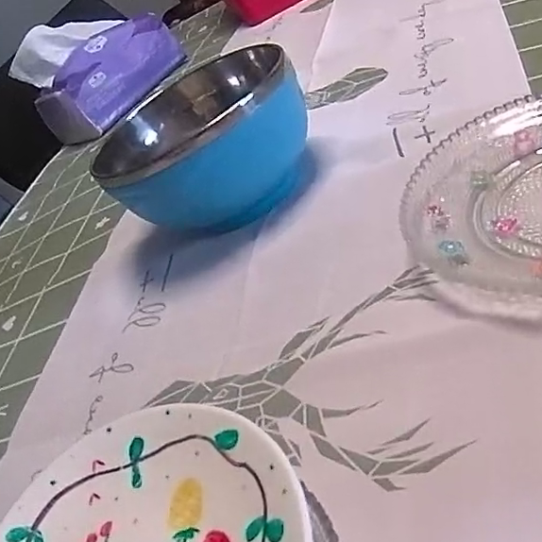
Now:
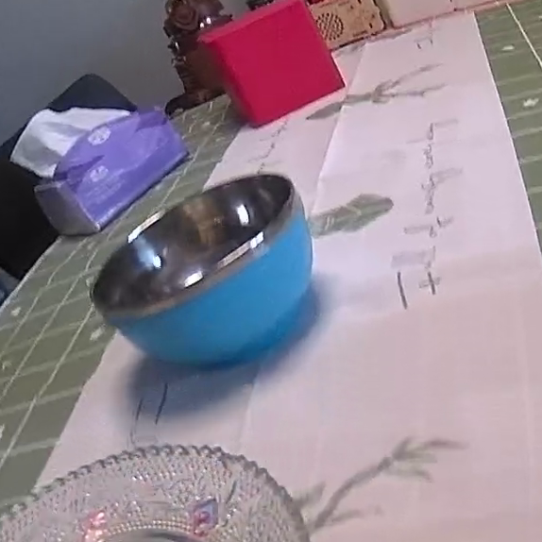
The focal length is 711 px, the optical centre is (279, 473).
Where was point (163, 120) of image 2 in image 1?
[159, 25]
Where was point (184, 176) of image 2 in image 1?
[182, 71]
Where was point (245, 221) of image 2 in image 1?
[238, 87]
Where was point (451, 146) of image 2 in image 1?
[443, 19]
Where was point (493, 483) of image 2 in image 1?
[494, 298]
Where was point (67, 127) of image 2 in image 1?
[63, 39]
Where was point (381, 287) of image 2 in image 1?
[377, 143]
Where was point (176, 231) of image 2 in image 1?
[171, 108]
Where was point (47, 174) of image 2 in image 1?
[46, 85]
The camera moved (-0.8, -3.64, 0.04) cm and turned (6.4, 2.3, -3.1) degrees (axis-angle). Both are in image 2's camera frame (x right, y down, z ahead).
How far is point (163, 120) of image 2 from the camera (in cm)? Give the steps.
In image 1: (159, 25)
Lens distortion: too large to triangulate
Estimated depth ≈ 71.8 cm
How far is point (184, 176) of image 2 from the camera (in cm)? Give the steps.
In image 1: (182, 71)
Lens distortion: too large to triangulate
Estimated depth ≈ 71.3 cm
